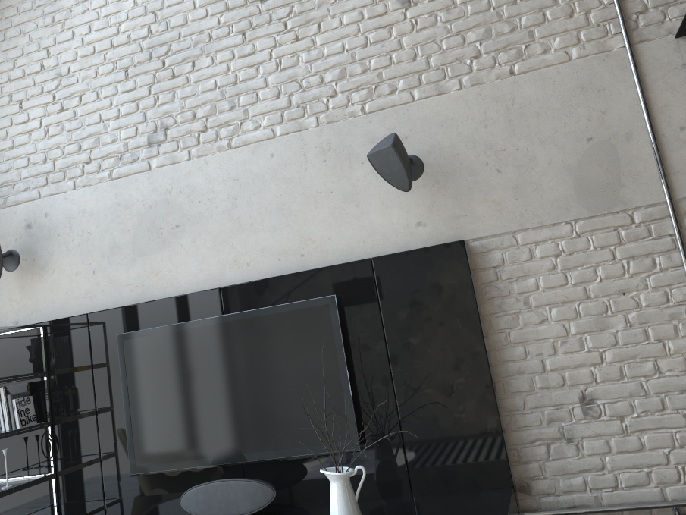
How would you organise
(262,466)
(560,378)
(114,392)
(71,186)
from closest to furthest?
(560,378)
(262,466)
(114,392)
(71,186)

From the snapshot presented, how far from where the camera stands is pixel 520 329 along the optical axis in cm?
333

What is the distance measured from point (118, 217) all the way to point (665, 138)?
303cm

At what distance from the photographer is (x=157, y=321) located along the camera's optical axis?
3814mm

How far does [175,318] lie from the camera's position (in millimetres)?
3782

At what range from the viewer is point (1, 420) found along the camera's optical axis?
3833 mm

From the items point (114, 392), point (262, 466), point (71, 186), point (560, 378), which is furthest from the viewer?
point (71, 186)

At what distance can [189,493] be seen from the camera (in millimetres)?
3427

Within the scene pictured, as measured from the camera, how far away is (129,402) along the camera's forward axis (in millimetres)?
3759

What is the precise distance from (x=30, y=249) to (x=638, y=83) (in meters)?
3.63

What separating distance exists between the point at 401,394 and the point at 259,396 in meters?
0.74

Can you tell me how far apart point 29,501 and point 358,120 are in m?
2.91

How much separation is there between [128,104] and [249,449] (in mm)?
2182

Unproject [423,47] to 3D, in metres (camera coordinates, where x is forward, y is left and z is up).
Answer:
(3.55, -0.43, 1.13)

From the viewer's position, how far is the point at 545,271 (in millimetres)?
3312

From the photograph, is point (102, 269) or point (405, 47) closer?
point (405, 47)

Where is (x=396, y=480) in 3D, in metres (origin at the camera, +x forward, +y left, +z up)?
(3.37, -0.26, -1.08)

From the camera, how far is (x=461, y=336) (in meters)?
3.32

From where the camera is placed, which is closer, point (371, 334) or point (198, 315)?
point (371, 334)

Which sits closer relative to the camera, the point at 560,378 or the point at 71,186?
the point at 560,378

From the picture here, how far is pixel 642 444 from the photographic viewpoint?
3153 millimetres

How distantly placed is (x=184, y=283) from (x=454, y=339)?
1.58 metres

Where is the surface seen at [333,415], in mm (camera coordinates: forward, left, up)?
(3415, 50, -782)
